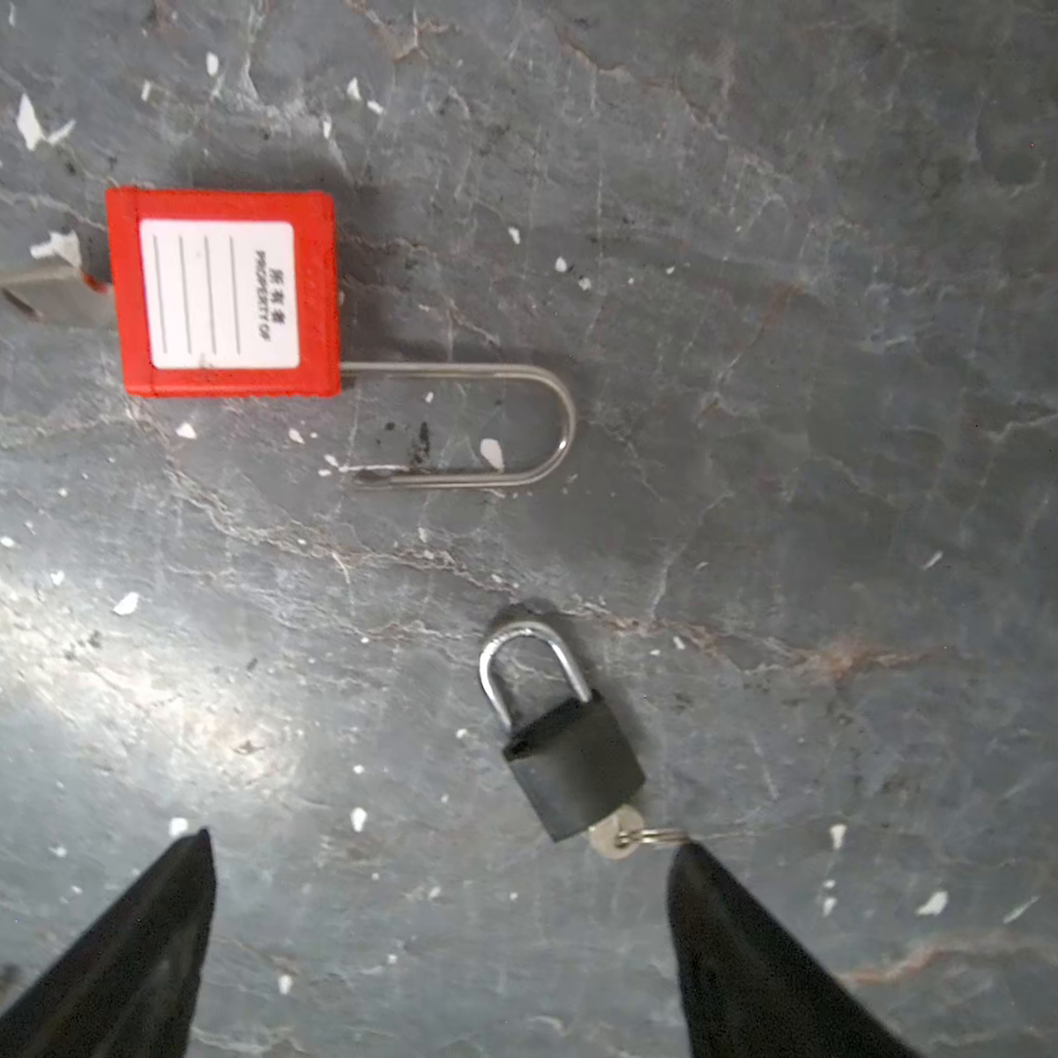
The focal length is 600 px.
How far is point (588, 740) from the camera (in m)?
0.164
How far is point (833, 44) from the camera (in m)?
0.145
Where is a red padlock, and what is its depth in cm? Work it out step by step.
Pixel: (225, 293)
Edge pixels: (112, 292), (338, 291)
Size in pixels = √((338 - 112)² + (292 - 291)²) = 226 px
Physical size ≈ 4.6 cm
Depth = focal length · physical size / size in pixels = 600 · 4.6 / 226 = 12.2 cm
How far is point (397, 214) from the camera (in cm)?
14.3
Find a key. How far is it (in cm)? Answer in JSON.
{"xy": [53, 293], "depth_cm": 13.1}
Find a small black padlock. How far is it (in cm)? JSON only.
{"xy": [573, 764], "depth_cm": 16.4}
